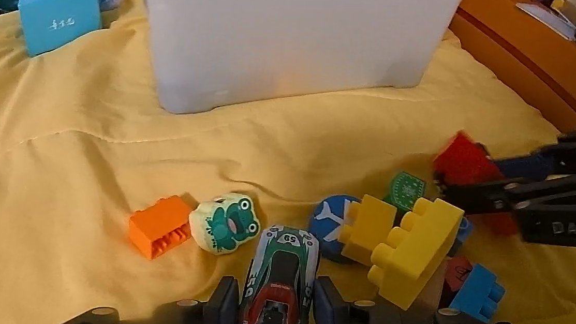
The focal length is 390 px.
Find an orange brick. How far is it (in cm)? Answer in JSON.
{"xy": [159, 227], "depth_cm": 18.0}
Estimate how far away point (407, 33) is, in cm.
27.0
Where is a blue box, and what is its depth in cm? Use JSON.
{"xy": [61, 12], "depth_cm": 28.8}
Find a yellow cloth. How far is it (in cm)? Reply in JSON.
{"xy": [17, 220], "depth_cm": 17.9}
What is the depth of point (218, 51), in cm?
23.4
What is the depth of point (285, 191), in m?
0.219
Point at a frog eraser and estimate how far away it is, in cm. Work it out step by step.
Location: (226, 222)
Edge pixels: (192, 236), (256, 213)
Size in the image = sqrt((256 - 192)^2 + (236 - 213)^2) = 68 px
Actual size: about 3.4 cm
Depth = focal length * actual size / size in the image = 390 * 3.4 / 68 = 19.5 cm
